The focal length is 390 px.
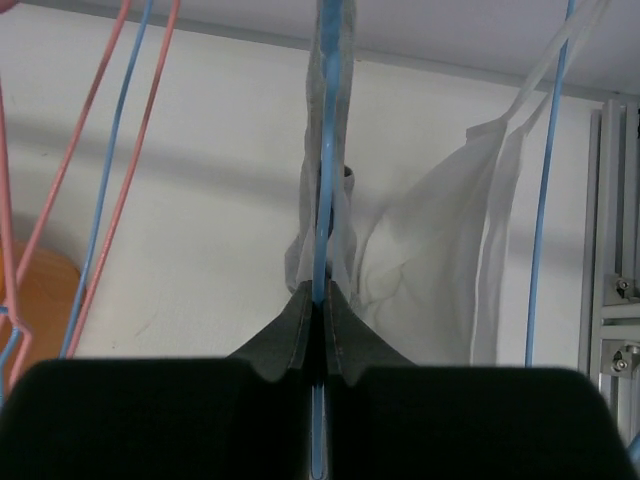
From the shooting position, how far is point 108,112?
607mm

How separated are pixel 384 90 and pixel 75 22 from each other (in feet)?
1.745

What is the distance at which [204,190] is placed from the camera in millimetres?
570

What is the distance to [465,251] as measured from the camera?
0.328 metres

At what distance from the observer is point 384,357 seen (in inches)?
3.05

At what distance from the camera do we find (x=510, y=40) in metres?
0.539

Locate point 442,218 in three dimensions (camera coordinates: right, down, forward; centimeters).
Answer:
(13.2, -2.9, 42.3)

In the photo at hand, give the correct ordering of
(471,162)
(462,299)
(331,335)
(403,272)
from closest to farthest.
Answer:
(331,335), (462,299), (471,162), (403,272)

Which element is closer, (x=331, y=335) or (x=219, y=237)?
(x=331, y=335)

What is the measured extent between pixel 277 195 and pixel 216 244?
0.111 metres

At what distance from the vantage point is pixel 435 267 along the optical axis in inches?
20.61

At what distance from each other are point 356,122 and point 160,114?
304 millimetres

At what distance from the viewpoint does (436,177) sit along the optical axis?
411mm

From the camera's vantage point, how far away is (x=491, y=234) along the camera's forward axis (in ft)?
0.976

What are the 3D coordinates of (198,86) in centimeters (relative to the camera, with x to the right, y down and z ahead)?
(-19.3, -25.0, 61.0)

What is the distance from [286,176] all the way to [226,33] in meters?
0.275

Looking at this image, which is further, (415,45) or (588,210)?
(415,45)
